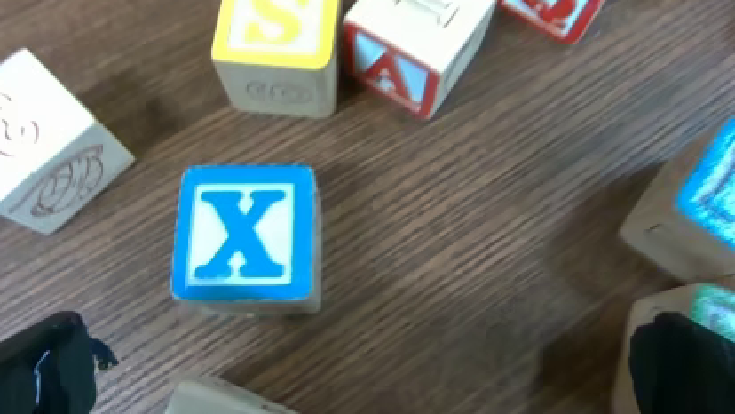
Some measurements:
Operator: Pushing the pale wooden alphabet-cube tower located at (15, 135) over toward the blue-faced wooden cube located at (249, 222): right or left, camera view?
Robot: right
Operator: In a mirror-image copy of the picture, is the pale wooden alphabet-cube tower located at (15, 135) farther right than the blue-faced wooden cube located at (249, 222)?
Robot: yes
